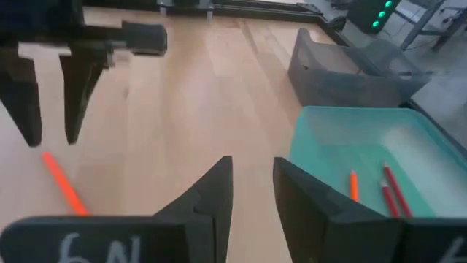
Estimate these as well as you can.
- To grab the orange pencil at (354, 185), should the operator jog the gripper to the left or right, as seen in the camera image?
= right
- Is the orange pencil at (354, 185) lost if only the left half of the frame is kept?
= yes
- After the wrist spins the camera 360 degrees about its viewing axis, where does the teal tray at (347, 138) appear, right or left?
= right
